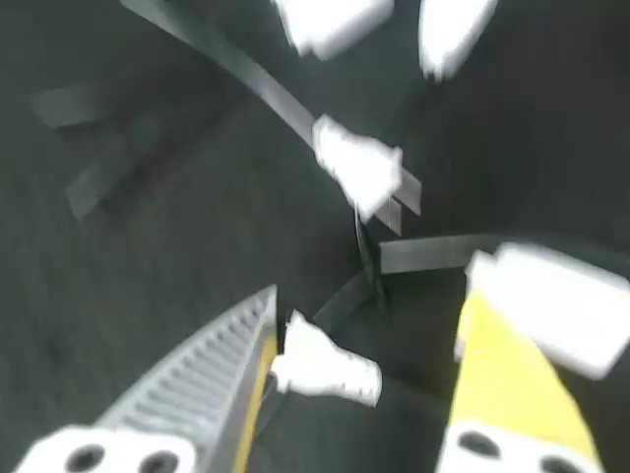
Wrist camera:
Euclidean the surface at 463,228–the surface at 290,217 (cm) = 7.7
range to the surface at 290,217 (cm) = 20.4
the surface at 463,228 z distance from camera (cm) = 20.0
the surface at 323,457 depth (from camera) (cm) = 18.3
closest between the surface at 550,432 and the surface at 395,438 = surface at 550,432
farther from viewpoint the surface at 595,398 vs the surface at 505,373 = surface at 595,398
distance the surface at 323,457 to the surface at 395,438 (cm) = 3.0
